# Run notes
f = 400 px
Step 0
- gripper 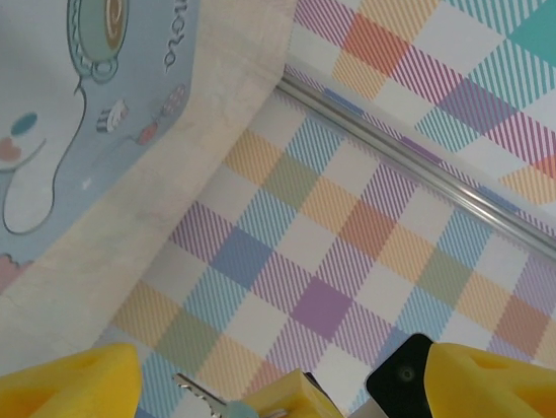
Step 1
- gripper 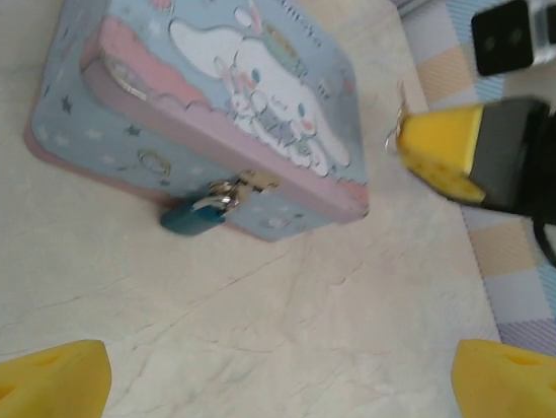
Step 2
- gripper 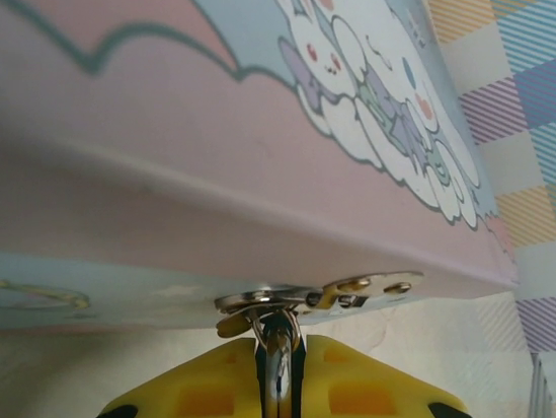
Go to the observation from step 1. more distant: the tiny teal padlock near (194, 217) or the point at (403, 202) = point at (403, 202)
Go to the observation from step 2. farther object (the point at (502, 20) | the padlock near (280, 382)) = point at (502, 20)
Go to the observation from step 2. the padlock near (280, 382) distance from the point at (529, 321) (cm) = 72.3
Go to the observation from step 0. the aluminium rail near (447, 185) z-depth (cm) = 78.5
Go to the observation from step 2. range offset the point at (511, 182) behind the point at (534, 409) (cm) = 11.6
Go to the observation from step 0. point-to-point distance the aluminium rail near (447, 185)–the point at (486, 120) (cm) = 20.7
